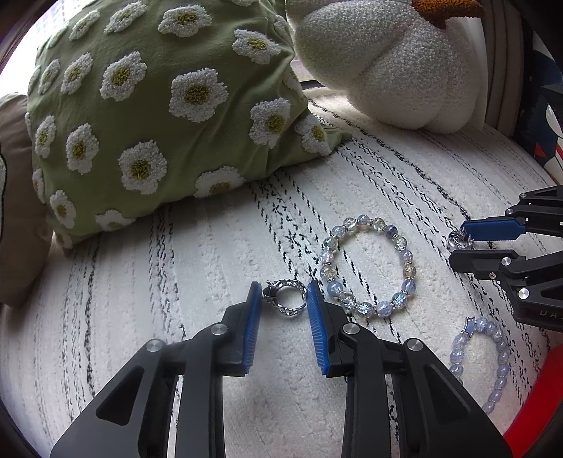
(1) Please give distance of the surface at (394, 303) from the surface at (292, 371). (Unit: mm)
Solution: 71 millimetres.
(2) Camera-to-surface at (235, 409) range? (Unit: mm)
Solution: 90 millimetres.
(3) Which object, the surface at (121, 213) or the green daisy cushion at (158, 116), has more distance to the camera?
Solution: The surface at (121, 213).
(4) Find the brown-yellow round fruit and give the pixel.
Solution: Brown-yellow round fruit not found.
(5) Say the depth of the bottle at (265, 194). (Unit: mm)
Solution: Not visible.
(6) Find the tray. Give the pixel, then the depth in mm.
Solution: Not in frame.
